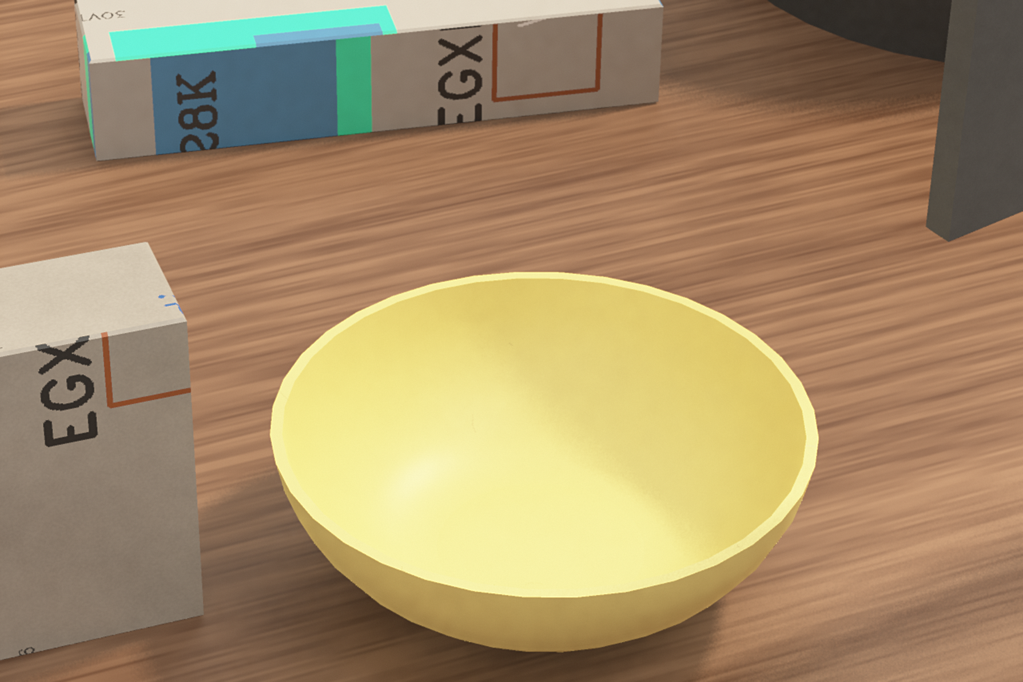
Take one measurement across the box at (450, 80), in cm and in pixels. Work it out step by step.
True span ≈ 18.7 cm
Edge pixels: (81, 80), (658, 80)
Apparent span = 658 - 81 = 577 px
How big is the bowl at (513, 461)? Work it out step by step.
True span ≈ 13.4 cm
Edge pixels: (276, 461), (814, 461)
Apparent span = 814 - 276 = 538 px
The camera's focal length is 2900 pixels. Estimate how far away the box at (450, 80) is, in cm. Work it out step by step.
Depth = focal length · true span / apparent span = 2900 · 18.7 / 577 = 94.0 cm
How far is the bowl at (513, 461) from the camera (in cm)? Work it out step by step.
Depth = focal length · true span / apparent span = 2900 · 13.4 / 538 = 72.2 cm
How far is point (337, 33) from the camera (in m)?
0.92
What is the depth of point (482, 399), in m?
0.79
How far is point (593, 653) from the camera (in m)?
0.73
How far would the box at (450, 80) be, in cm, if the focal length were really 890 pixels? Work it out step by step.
Depth = focal length · true span / apparent span = 890 · 18.7 / 577 = 28.8 cm
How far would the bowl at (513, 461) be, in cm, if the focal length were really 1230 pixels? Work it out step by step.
Depth = focal length · true span / apparent span = 1230 · 13.4 / 538 = 30.6 cm
